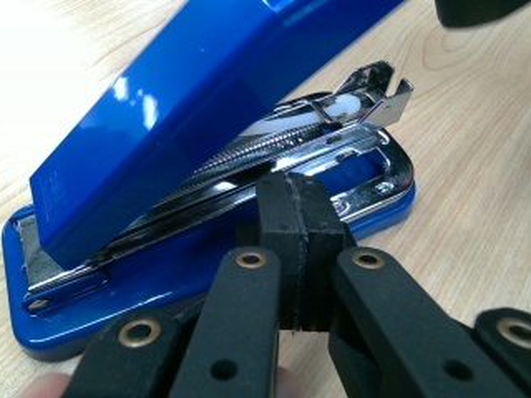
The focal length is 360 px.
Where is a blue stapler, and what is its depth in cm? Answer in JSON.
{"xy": [110, 219], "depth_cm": 8.2}
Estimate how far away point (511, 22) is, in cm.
19.6
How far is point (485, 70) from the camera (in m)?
0.172
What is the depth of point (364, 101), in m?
0.109
